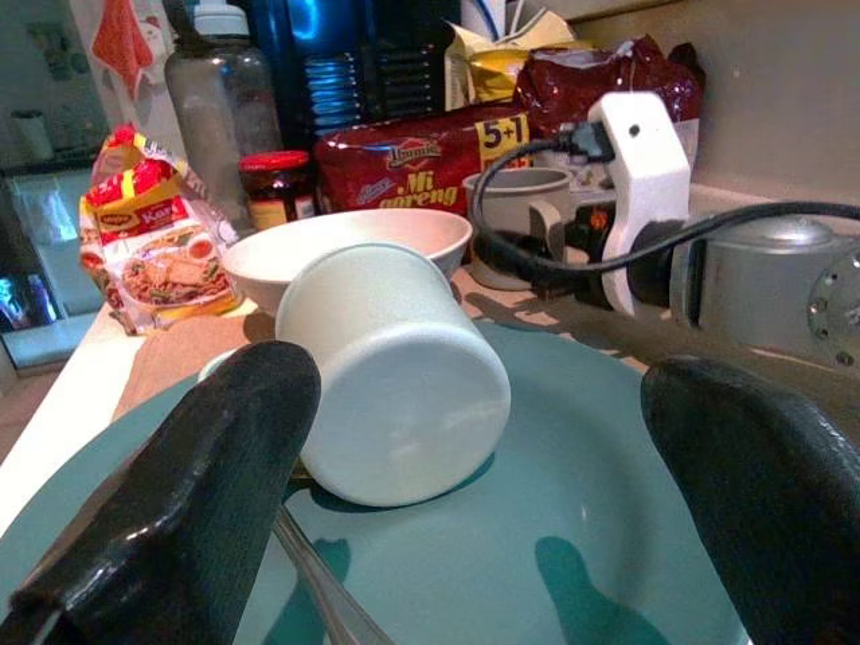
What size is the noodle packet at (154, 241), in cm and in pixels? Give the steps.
Physical span ≈ 13.2 cm
Edges: (101, 150), (197, 315)
Span in the image = sqrt((197 - 101)^2 + (315 - 150)^2) = 191 px
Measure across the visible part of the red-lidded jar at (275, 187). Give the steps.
Physical span ≈ 5.6 cm
Edges: (247, 194), (311, 180)
Span in the image = sqrt((311 - 247)^2 + (194 - 180)^2) = 66 px
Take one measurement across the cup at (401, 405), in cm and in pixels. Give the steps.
Physical span ≈ 10.8 cm
Edges: (368, 244), (421, 500)
Span in the image = sqrt((421 - 368)^2 + (500 - 244)^2) = 261 px
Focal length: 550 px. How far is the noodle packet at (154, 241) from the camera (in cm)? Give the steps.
Depth = focal length * physical span / span in the image = 550 * 13.2 / 191 = 38.0 cm
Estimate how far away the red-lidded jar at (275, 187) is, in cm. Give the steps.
Depth = focal length * physical span / span in the image = 550 * 5.6 / 66 = 46.7 cm
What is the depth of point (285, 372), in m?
0.088
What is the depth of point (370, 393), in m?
0.175
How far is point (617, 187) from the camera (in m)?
0.271
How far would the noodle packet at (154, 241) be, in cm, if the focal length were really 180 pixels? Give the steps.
Depth = focal length * physical span / span in the image = 180 * 13.2 / 191 = 12.4 cm
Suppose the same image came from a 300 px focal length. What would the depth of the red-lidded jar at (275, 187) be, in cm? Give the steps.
Depth = focal length * physical span / span in the image = 300 * 5.6 / 66 = 25.5 cm
